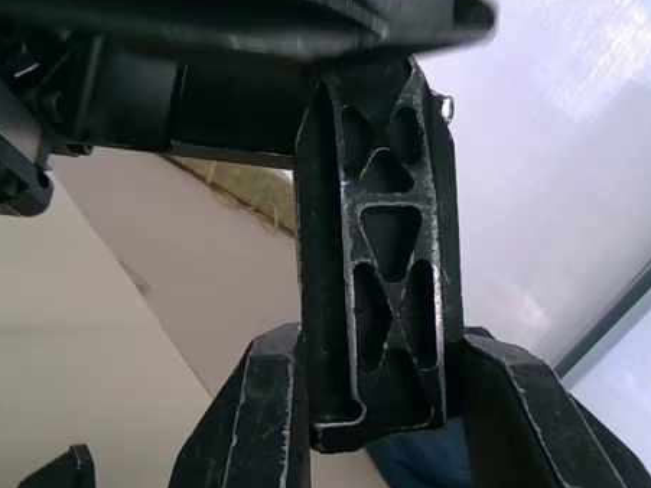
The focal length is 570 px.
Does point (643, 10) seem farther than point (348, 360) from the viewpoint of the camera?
Yes

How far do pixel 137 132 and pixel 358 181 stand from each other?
0.177 ft

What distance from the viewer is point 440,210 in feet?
0.32

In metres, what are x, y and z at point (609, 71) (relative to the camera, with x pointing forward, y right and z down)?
(0.793, 0.400, -0.241)

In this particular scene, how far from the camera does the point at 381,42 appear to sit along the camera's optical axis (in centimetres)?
7.1

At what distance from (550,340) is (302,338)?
2.553 ft

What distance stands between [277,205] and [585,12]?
20.89 inches

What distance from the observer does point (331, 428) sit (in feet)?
0.28

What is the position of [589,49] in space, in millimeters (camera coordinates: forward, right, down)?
(804, 375, -274)

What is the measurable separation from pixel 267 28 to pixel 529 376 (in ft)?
0.18

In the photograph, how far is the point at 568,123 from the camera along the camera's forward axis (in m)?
0.81

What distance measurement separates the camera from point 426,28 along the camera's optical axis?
0.07 m

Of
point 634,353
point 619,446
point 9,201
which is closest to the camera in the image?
point 619,446

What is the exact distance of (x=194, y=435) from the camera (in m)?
0.07

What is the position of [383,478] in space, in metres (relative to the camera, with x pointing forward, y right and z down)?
(0.390, 0.042, 0.167)

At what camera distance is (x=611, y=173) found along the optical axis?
78.0 centimetres

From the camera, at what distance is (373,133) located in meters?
0.10

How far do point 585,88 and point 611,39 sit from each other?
0.07m

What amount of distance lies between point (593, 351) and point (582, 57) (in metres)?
0.42

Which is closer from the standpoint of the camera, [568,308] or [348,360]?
[348,360]

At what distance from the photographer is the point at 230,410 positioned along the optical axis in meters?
0.07

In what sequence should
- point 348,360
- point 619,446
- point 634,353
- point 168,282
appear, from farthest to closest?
1. point 634,353
2. point 168,282
3. point 348,360
4. point 619,446

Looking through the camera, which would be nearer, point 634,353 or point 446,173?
point 446,173
